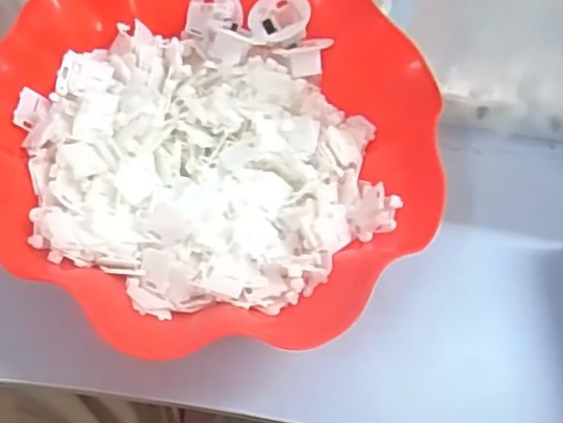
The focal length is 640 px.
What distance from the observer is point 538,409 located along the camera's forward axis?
1.134 feet

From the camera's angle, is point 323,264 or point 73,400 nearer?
point 323,264

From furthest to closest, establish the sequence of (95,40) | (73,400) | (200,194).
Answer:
(73,400)
(95,40)
(200,194)

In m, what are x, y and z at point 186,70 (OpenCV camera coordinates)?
(-0.054, -0.074, 0.360)

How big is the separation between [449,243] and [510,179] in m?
0.062

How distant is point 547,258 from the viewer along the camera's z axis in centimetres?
37.7

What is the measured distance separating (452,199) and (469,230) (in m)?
0.022

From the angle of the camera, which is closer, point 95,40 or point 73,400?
point 95,40

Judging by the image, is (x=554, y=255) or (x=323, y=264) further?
(x=554, y=255)

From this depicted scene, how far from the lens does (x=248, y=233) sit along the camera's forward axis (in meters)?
0.319

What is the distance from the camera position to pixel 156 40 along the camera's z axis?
369 millimetres

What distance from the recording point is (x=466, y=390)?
0.350 m

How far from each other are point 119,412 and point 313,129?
0.245m

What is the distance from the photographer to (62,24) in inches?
13.68

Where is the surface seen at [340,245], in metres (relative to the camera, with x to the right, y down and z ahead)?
(0.028, 0.019, 0.330)

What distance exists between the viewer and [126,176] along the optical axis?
314 millimetres

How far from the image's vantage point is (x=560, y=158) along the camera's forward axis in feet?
1.366

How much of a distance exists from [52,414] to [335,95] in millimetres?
280

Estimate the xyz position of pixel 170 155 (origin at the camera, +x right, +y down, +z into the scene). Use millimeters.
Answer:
(-59, -27, 333)

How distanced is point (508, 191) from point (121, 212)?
0.227 meters

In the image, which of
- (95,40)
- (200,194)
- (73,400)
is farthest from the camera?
(73,400)

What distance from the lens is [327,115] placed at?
0.352 m

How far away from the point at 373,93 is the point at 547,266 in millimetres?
136
